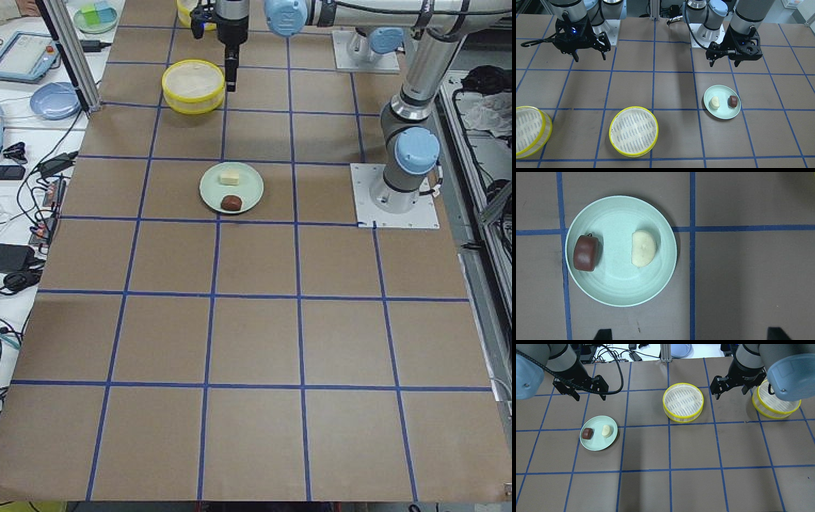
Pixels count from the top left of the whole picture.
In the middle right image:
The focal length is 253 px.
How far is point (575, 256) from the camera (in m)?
0.439
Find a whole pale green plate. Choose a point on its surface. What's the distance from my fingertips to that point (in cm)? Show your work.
Where the fingertips would meet: at (688, 334), depth ≈ 16.0 cm
Whole pale green plate: at (620, 295), depth ≈ 47.7 cm
Forward = object depth - fingertip depth = 47.7 - 16.0 = 31.7 cm
Right of the fingertips ≈ -10.4 cm
Down from the fingertips ≈ 4.2 cm
Straight-line distance = √(forward² + right² + down²) = √(31.7² + (-10.4)² + 4.2²) = 33.6 cm
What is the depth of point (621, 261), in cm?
47.7
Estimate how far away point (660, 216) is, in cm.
44.3
